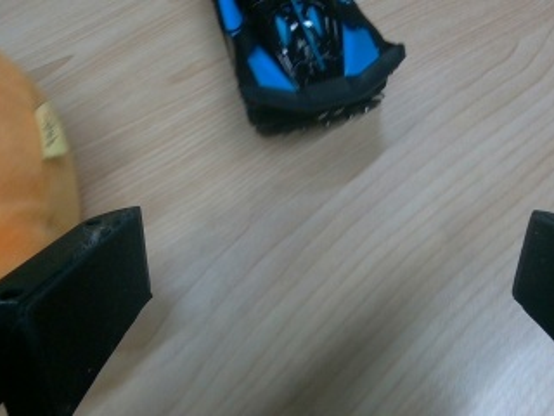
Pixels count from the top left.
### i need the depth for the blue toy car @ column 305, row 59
15.5 centimetres

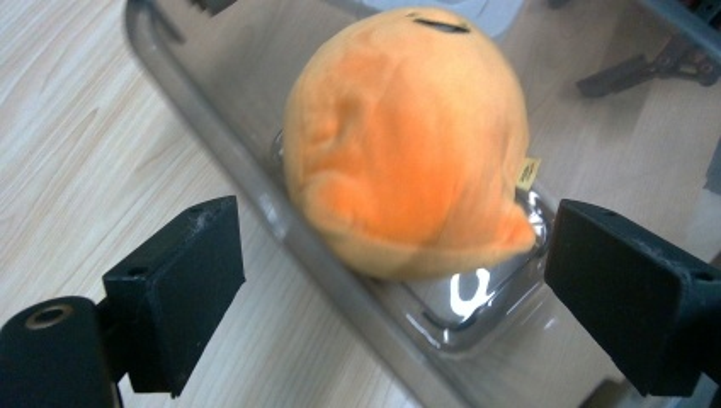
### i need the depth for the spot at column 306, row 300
23.4 centimetres

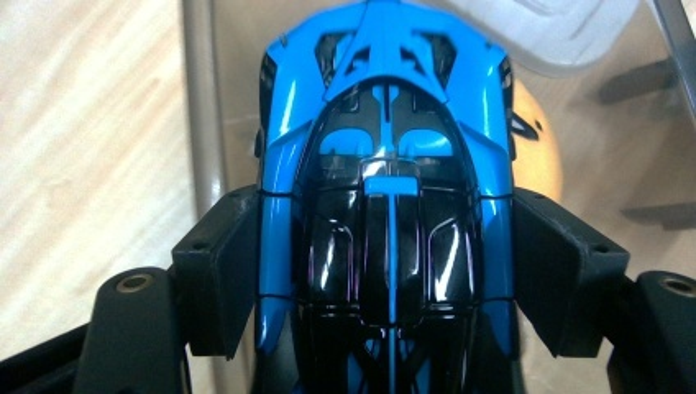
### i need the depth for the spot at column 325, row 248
8.4 centimetres

